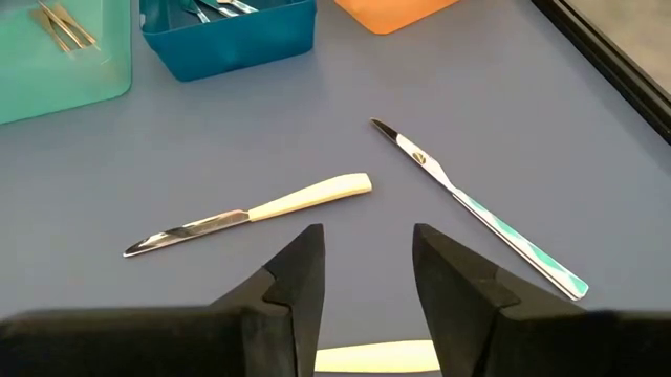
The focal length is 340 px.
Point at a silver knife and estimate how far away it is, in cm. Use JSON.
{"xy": [569, 283], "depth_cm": 25.4}
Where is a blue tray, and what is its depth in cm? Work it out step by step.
Position in the image: (203, 50)
Endpoints: (147, 40), (312, 40)
Apparent size = 312 − 147 = 165 px
Physical size ≈ 17.3 cm
Depth = focal length × physical size / apparent size = 340 × 17.3 / 165 = 35.6 cm
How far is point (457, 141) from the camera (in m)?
0.33
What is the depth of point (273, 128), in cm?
35.1
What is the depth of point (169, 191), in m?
0.32
